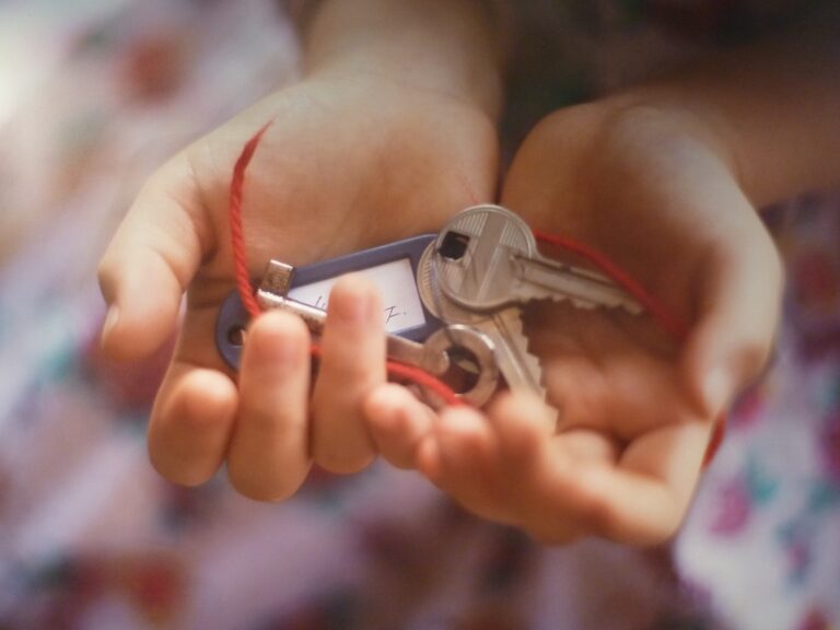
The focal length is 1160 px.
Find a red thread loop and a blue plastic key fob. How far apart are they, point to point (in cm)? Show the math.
Red thread loop: at (413, 372), depth ~ 25.7 cm
Blue plastic key fob: at (323, 278), depth ~ 27.8 cm
Gap in the image plane ~ 3.1 cm
Depth gap = 27.8 - 25.7 = 2.1 cm
Total distance = sqrt(gap in the image plane**2 + depth gap**2) = sqrt(3.1**2 + 2.1**2) = 3.7 cm
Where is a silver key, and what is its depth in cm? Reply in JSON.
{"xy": [396, 343], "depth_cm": 26.1}
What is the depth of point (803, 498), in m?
0.30
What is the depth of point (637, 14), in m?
0.32
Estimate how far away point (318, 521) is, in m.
0.30
